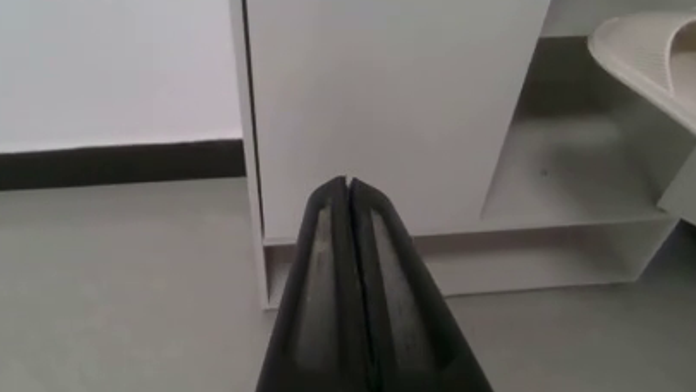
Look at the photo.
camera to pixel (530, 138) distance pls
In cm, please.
roughly 59.7 centimeters
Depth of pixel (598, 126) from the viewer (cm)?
roughly 61.1 centimeters
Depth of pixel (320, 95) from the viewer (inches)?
roughly 15.2 inches
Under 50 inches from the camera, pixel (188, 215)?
yes
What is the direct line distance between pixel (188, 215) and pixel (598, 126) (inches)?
roughly 18.0 inches
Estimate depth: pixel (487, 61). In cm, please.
roughly 39.0 centimeters
